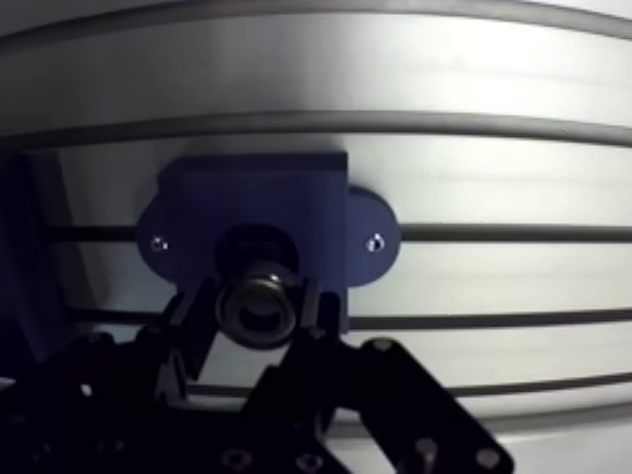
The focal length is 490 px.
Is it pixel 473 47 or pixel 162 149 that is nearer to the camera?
pixel 473 47

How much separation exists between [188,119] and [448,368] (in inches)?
7.16

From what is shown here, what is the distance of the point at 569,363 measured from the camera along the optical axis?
0.24m

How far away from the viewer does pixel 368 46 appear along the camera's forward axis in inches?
7.05

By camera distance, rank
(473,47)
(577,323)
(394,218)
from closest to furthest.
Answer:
(473,47)
(394,218)
(577,323)

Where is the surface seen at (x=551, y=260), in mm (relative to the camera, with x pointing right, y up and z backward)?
(114, -11, -215)

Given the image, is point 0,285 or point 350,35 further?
point 0,285

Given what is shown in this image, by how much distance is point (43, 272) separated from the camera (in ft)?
0.73

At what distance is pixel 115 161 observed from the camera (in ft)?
0.68

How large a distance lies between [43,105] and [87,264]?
0.278 ft

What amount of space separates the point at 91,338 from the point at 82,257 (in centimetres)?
11.8

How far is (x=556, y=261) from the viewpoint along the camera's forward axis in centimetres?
21.5

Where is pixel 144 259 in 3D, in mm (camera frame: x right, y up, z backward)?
(-80, -10, -217)

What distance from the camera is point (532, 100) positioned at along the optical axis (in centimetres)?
18.2

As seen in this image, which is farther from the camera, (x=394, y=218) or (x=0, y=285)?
(x=0, y=285)

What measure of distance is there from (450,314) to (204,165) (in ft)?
0.45

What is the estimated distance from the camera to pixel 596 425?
0.25 metres

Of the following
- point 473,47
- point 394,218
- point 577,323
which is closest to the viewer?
point 473,47

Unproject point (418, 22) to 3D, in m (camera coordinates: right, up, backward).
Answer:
(0.039, 0.085, -0.173)

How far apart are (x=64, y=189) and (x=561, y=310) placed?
0.26 metres

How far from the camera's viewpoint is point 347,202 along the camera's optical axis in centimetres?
18.5

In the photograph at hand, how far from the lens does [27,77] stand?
189mm

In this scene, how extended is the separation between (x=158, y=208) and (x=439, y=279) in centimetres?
13.3
